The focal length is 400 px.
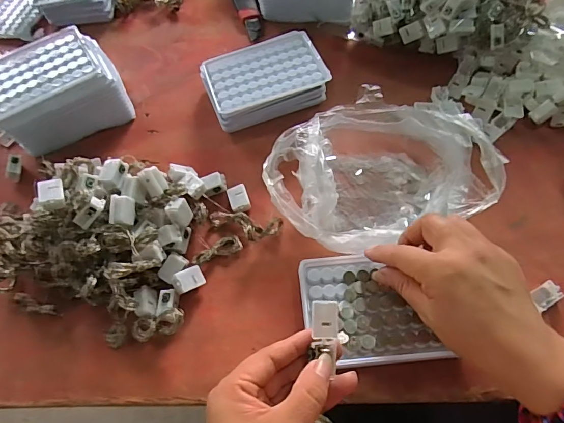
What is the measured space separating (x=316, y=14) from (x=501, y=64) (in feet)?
0.795

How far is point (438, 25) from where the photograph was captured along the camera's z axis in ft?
1.502

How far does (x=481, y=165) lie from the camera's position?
0.378 meters

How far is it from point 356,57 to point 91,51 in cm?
32.0

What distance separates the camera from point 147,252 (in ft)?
1.180

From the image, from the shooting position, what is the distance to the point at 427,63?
503mm

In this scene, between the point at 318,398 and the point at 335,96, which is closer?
the point at 318,398

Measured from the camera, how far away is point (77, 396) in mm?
341

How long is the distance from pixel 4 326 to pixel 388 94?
1.576 ft

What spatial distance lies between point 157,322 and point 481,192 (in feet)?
1.033

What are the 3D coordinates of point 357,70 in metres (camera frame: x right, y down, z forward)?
(0.096, -0.181, 0.519)

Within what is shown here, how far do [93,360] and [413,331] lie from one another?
0.908 ft

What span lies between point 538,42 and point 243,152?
1.194ft

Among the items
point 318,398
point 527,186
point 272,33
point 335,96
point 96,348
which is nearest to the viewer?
point 318,398

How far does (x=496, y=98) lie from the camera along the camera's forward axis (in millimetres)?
468

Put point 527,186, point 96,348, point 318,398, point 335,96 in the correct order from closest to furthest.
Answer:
1. point 318,398
2. point 96,348
3. point 527,186
4. point 335,96

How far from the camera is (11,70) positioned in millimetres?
446

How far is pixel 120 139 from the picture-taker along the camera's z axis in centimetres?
48.3

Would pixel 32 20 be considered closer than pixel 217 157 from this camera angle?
No

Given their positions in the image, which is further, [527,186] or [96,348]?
[527,186]

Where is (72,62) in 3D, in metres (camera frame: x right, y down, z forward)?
(-0.231, -0.164, 0.446)

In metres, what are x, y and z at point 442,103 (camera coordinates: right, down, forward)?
(0.187, -0.125, 0.470)

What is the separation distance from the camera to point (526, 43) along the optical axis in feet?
1.503
